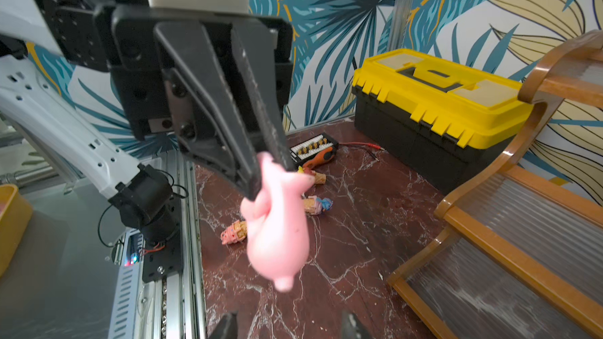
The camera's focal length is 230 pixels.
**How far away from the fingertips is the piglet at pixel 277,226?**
4.4 centimeters

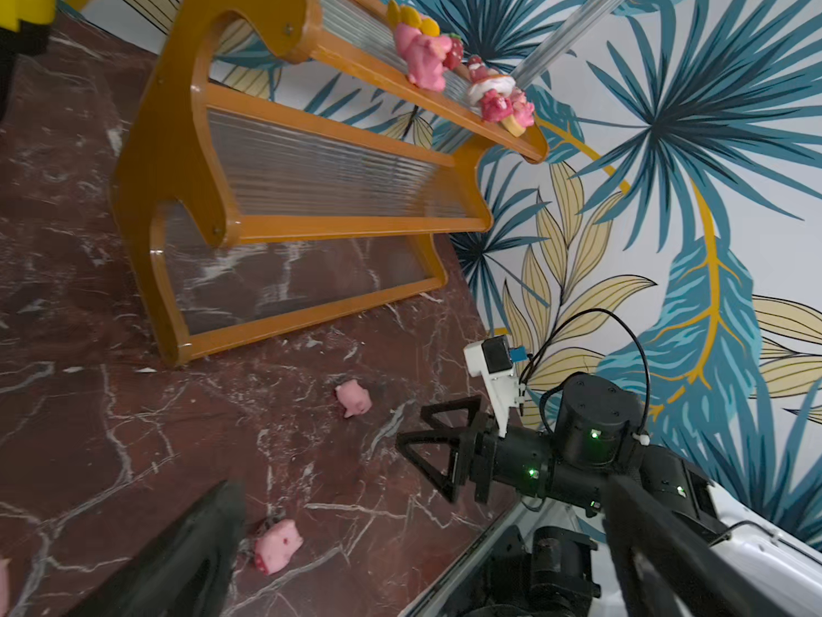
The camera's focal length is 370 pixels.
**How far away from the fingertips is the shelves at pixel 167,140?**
32.6 centimeters

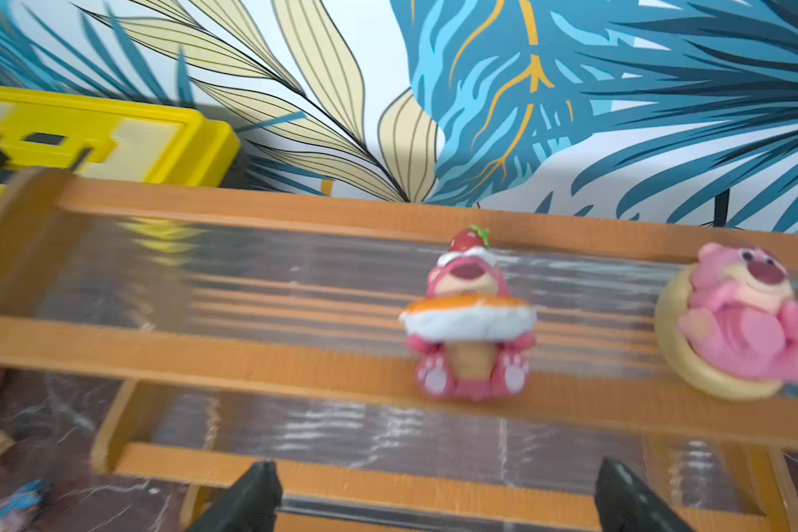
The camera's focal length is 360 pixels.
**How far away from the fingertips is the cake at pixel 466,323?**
5.1 centimeters

